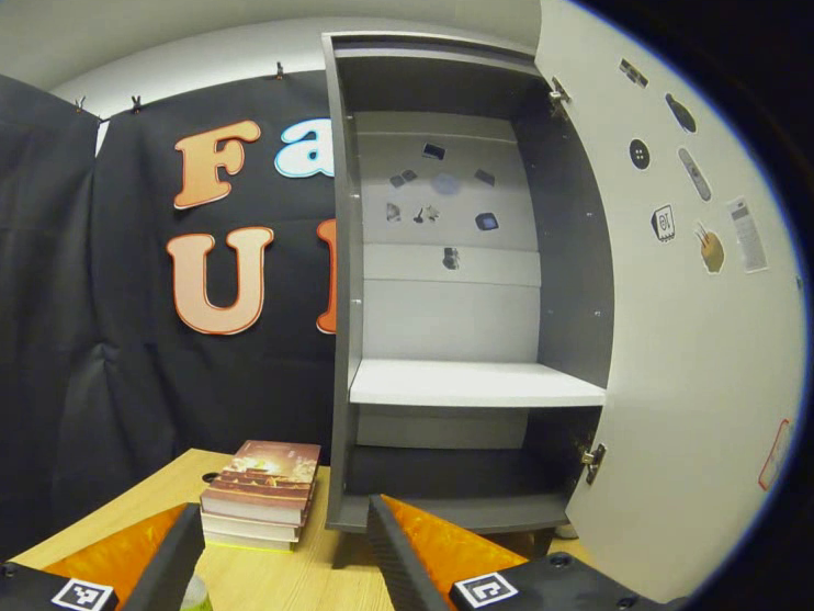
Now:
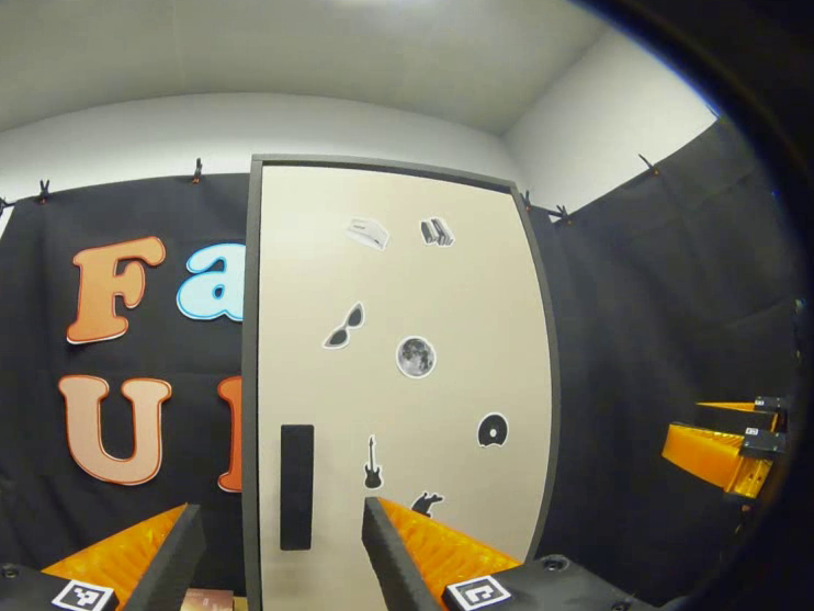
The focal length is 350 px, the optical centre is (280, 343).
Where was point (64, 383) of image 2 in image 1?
[171, 244]
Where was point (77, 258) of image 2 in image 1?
[178, 144]
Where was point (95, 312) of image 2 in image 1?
[200, 181]
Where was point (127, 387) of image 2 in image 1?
[232, 238]
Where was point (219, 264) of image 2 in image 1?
[311, 135]
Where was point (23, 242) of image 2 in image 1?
[124, 143]
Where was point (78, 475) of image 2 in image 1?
[181, 333]
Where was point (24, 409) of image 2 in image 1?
[132, 278]
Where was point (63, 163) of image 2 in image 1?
[151, 83]
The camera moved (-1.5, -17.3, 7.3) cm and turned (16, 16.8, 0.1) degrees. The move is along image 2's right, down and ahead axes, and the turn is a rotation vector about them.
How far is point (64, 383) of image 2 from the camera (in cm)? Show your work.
Match in image 1: (171, 244)
Lens distortion: too large to triangulate
Depth ~ 77.3 cm
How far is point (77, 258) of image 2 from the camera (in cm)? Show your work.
Match in image 1: (178, 144)
Lens distortion: too large to triangulate
Depth ~ 84.6 cm
